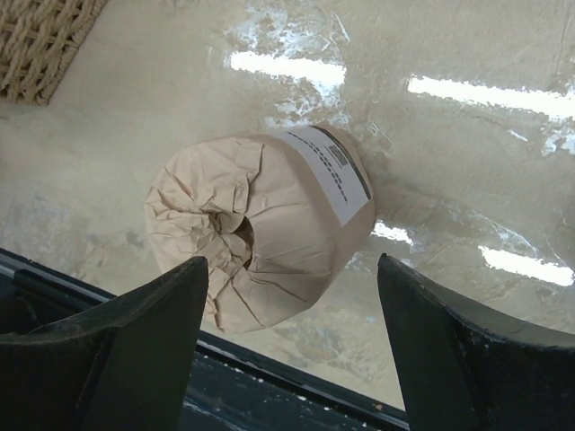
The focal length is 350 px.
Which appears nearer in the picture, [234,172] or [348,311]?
[234,172]

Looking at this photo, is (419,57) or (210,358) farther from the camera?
(210,358)

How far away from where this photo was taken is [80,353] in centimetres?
6.2

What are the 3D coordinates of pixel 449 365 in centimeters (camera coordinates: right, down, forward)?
(3.6, 3.3, 8.1)

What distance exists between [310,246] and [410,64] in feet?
0.50

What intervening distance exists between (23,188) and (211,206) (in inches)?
13.76

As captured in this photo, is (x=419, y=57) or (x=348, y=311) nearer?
(x=419, y=57)

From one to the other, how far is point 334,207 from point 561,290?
0.566ft

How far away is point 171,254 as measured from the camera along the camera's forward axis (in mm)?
190

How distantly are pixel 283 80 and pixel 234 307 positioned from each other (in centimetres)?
17.4

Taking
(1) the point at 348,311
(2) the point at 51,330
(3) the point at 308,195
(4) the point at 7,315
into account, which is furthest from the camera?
(4) the point at 7,315

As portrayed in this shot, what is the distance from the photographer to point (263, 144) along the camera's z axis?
0.526 ft

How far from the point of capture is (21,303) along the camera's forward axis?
0.41 metres

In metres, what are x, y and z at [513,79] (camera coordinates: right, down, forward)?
(0.135, -0.087, 0.215)

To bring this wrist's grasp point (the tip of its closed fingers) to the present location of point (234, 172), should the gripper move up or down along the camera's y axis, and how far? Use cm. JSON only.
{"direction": "up", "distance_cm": 4.0}

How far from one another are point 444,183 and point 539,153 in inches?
2.28

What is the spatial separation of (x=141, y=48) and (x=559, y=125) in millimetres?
321

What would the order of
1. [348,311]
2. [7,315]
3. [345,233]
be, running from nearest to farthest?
[345,233] < [348,311] < [7,315]

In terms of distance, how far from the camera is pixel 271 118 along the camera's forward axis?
10.84 inches

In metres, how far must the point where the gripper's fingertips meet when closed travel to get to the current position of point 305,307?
0.04

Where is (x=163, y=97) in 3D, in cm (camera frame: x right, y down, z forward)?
(-11.4, -10.8, 30.6)

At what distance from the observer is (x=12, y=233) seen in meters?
0.42

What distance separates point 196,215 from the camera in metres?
0.18

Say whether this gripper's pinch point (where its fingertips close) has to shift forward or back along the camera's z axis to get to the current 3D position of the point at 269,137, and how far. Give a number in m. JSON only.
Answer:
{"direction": "forward", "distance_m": 0.022}

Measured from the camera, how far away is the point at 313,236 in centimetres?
16.3

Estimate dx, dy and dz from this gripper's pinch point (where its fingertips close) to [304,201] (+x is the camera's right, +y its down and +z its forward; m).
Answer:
(0.006, -0.027, 0.010)

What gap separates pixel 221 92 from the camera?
286mm
